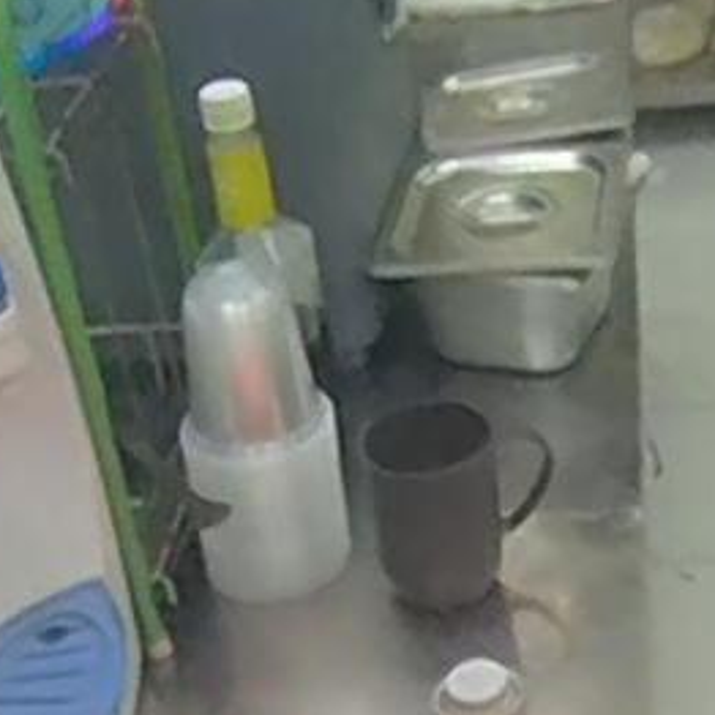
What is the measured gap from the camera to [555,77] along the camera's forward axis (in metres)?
1.30

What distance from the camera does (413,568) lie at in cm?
93.1

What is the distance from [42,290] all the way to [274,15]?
32.4 centimetres

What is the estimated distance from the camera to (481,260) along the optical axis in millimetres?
1097

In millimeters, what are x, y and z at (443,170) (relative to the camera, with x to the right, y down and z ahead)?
(62, -135, 1159)

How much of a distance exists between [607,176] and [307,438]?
1.164 ft

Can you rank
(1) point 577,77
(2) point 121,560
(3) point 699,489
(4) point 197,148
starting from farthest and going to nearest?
(3) point 699,489
(1) point 577,77
(4) point 197,148
(2) point 121,560

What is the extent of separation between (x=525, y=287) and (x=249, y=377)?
23.8 centimetres

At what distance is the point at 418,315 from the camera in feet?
3.77

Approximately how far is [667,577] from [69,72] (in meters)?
1.39

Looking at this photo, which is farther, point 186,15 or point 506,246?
point 506,246

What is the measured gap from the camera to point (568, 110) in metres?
1.33

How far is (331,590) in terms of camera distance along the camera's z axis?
972 mm

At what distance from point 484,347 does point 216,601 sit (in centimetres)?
28.5

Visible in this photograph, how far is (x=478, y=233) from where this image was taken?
1120 mm

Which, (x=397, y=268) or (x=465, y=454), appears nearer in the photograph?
(x=465, y=454)

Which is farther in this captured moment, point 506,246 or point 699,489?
point 699,489

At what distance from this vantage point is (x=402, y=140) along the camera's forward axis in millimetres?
1220

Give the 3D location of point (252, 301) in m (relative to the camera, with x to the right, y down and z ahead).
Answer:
(-0.058, -0.031, 0.893)

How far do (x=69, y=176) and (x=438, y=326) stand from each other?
0.40 meters

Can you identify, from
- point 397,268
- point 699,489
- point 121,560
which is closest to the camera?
point 121,560

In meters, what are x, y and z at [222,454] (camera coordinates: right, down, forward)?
(-0.077, 0.056, 0.924)

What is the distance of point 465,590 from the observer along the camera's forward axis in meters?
0.93
